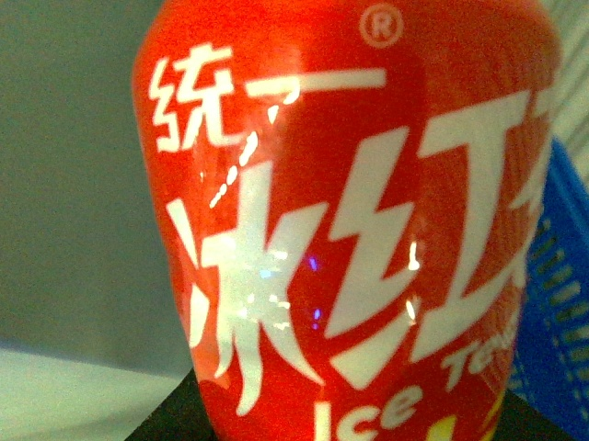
Input: So is point [193, 412] further from the camera than 30 millimetres, would you say?
Output: yes
Input: How far are point [370, 275] and point [375, 15] from each other? Roughly is fine. Don't use digits.
Output: forty millimetres
Input: distance from point [456, 128] to point [373, 240]? Roughly is fine. Don't use digits.
Output: twenty-three millimetres
Input: please estimate depth for point [370, 275]
Roughly is fine. Don't use digits.
Output: sixty-one millimetres
Input: What depth would a depth sensor at the camera report for point [373, 240]? Roughly is fine. Don't use digits.
Output: sixty millimetres
Input: Range to point [241, 249]? Roughly is fine. Don't use digits.
Output: sixty-four millimetres
